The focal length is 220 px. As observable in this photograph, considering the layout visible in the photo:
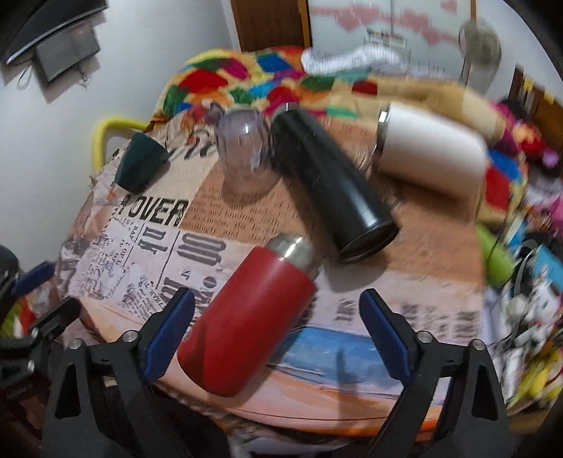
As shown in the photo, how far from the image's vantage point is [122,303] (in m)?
0.21

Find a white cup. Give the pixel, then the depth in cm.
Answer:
(429, 151), 17.0 cm

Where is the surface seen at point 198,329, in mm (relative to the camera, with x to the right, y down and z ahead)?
(-51, 64, 129)

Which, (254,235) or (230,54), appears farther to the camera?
(230,54)

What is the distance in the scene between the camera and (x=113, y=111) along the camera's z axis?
92.7cm

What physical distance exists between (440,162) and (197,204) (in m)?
0.29

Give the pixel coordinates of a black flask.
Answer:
(330,179)

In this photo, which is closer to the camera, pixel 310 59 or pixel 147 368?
pixel 147 368

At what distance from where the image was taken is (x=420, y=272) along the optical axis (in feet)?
0.57

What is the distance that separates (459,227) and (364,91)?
0.54 m

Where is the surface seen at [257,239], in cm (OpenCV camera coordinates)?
(-1.7, 0.6, 22.4)

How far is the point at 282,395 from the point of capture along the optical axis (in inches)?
5.67

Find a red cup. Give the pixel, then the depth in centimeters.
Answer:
(250, 317), 12.9 centimeters

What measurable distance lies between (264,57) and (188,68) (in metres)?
0.34

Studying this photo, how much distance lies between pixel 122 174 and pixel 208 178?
0.15 m

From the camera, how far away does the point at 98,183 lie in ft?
1.41

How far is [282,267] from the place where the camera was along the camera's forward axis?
0.14m

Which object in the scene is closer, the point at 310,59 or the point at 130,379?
the point at 130,379

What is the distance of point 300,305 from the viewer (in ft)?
0.48

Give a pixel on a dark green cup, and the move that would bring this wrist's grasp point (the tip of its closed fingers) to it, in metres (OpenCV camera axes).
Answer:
(140, 163), offset (-0.208, -0.143, 0.148)

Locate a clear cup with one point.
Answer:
(244, 158)

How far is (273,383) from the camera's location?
0.494 feet
